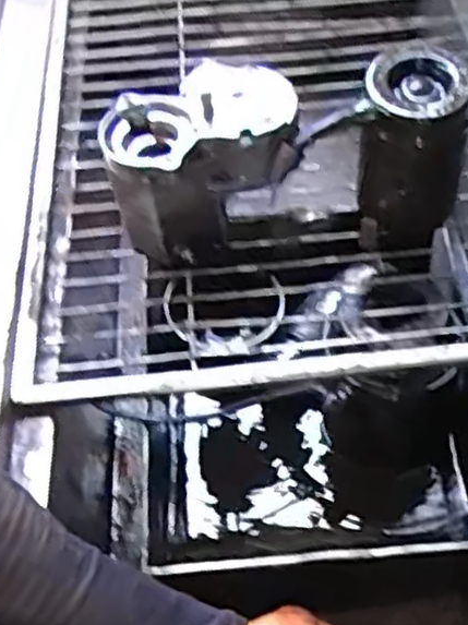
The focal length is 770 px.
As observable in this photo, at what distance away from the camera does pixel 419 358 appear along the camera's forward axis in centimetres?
53.4

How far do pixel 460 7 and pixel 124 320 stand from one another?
1.611 ft

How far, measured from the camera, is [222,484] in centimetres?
91.4

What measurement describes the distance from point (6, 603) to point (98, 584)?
47 mm

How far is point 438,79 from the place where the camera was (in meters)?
0.536

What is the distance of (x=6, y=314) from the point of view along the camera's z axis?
0.985 m

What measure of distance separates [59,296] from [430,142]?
0.301 m

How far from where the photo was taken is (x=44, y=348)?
1.876 feet

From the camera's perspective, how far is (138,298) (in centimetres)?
60.3

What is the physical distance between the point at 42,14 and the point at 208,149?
35.9 centimetres

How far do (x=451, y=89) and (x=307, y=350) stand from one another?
8.02 inches

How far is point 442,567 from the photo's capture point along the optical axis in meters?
0.600

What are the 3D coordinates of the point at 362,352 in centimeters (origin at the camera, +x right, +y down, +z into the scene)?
(9.1, 2.9, 53.6)

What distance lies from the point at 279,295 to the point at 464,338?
142 millimetres

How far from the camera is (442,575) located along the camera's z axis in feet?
1.963

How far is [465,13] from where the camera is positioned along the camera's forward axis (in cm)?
78.5

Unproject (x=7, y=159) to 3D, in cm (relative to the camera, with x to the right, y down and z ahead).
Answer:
(-25.7, -17.2, 91.9)

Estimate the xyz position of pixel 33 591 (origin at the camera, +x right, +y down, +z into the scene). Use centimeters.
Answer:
(-9.8, 13.7, 37.7)
